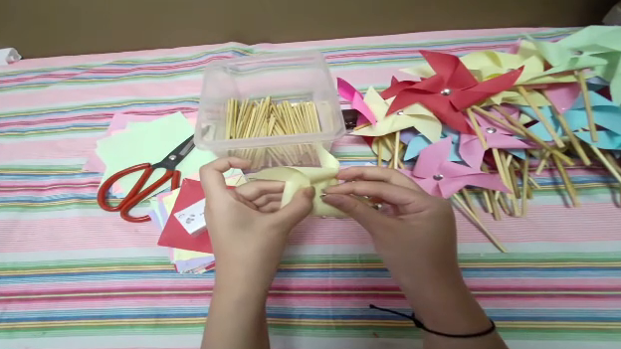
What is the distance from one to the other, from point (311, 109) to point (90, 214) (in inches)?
14.40

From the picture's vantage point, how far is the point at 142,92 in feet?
1.639

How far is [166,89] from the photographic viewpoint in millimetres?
507

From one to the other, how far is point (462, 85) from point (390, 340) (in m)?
0.343

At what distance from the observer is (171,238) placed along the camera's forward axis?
325mm

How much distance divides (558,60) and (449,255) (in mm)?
313

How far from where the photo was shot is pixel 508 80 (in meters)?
0.369

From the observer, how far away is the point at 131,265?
33.7cm

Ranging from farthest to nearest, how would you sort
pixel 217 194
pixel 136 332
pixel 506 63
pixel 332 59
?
pixel 332 59, pixel 506 63, pixel 136 332, pixel 217 194

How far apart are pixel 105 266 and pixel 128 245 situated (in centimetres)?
3.7

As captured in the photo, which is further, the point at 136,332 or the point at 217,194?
the point at 136,332

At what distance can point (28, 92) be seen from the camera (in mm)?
484

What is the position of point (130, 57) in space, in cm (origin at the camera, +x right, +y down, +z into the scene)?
(-36.3, -31.7, 56.4)

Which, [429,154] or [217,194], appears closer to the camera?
[217,194]

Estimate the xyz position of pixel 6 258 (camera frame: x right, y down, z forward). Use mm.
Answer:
(-352, 133, 322)

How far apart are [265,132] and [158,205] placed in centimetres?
19.2

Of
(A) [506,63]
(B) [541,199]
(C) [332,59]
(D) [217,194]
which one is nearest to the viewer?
(D) [217,194]

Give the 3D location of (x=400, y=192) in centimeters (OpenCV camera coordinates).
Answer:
(6.3, 1.6, 25.3)

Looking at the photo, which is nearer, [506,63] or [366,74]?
[506,63]

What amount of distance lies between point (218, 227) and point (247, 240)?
24 millimetres

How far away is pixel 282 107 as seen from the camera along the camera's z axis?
1.569 ft

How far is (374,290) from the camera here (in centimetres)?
35.0

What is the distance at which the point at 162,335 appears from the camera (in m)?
0.305
